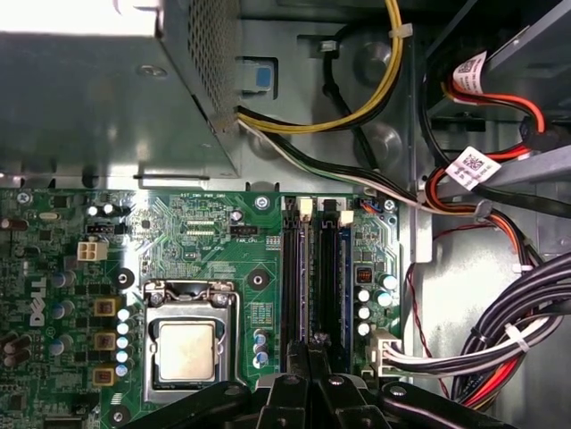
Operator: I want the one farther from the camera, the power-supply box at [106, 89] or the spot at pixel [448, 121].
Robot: spot at pixel [448, 121]
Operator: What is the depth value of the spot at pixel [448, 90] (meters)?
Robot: 0.163
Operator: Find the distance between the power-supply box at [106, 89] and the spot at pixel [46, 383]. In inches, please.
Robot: 7.3
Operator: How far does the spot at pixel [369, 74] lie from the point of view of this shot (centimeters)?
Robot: 21.8
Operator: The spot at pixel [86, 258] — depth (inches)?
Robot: 7.3
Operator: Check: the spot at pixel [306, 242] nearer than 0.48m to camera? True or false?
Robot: True.
